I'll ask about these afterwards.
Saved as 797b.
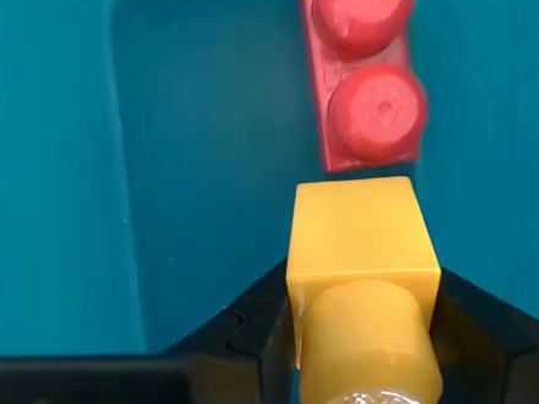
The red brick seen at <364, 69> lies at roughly 10.7 centimeters from the camera.
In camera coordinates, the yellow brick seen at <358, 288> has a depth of 7.4 centimeters.
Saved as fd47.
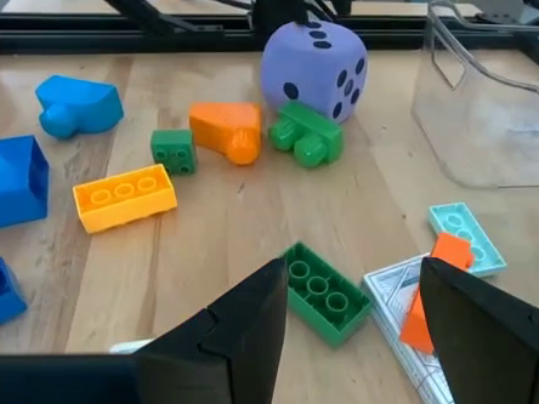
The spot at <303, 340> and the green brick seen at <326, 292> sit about 3.2 centimeters from each other.
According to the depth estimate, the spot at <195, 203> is 31.8 centimeters from the camera.
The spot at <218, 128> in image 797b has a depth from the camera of 14.5 centimeters.
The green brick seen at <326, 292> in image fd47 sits 23.6 centimeters from the camera.
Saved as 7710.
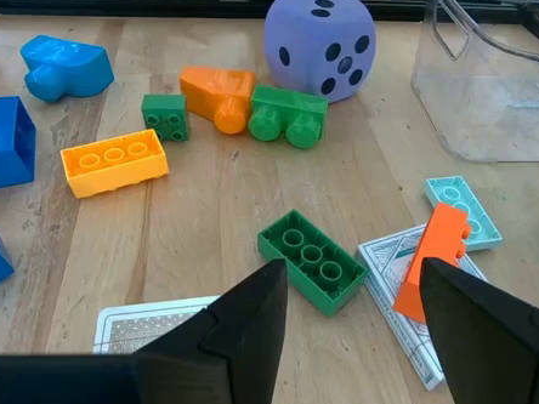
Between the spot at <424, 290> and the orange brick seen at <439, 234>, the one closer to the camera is the spot at <424, 290>.
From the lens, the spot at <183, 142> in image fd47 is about 32.0 centimeters away.
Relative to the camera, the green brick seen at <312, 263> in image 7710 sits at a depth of 23.0 centimeters.
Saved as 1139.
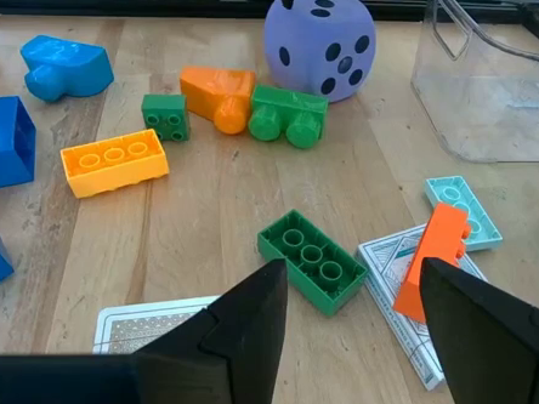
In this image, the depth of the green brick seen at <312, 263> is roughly 23.0 centimeters.
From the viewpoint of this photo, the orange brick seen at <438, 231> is 21.1 centimeters away.
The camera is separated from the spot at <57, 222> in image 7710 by 27.5 centimeters.
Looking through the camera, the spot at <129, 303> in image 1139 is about 23.7 centimeters away.
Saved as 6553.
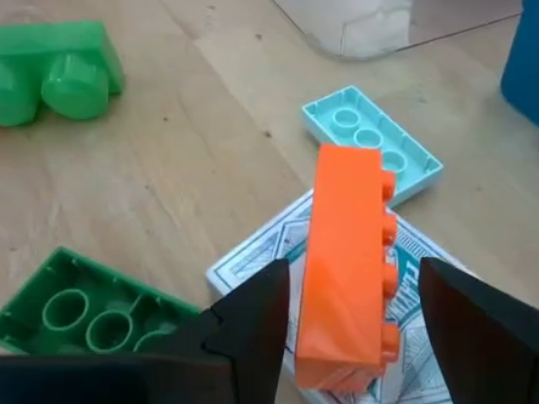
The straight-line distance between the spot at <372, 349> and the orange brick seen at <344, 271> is 1.9 centimeters.
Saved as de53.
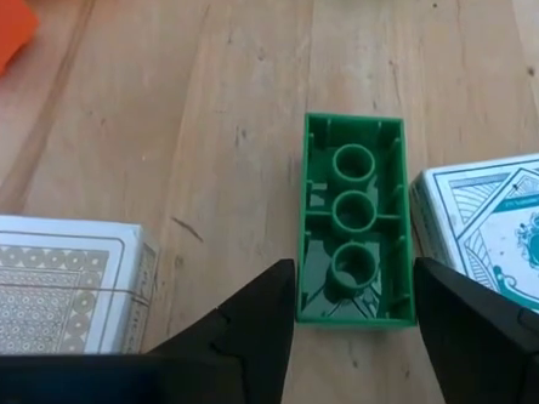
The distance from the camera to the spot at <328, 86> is 15.6 centimeters.
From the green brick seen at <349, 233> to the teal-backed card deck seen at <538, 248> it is 5.6 centimeters.
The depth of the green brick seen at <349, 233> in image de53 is 11.1 centimeters.
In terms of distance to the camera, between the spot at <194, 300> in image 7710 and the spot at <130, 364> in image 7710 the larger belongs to the spot at <194, 300> in image 7710.
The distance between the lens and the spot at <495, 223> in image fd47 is 30.1 centimeters.
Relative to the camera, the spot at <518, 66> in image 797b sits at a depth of 13.4 centimeters.
